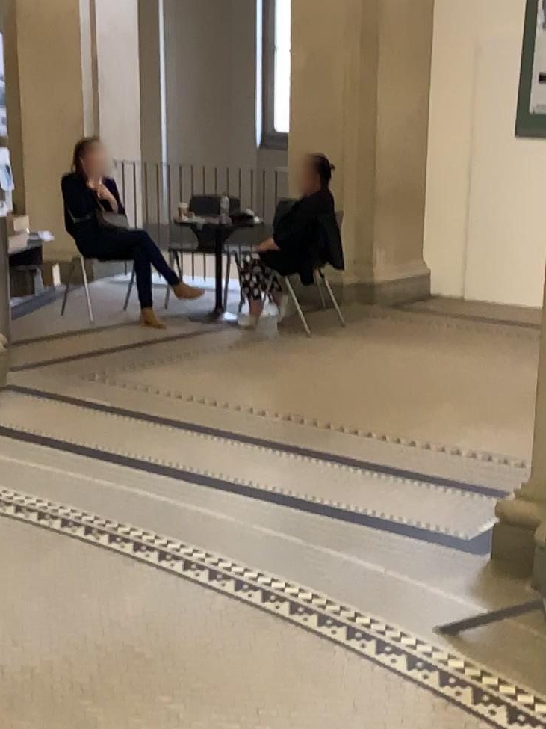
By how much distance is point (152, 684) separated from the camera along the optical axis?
3.13 m

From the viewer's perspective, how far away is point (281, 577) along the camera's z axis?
3.86 metres

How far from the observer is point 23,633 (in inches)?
135

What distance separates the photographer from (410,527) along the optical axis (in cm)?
432

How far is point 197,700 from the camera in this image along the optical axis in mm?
3046

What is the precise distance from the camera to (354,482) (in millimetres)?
4818
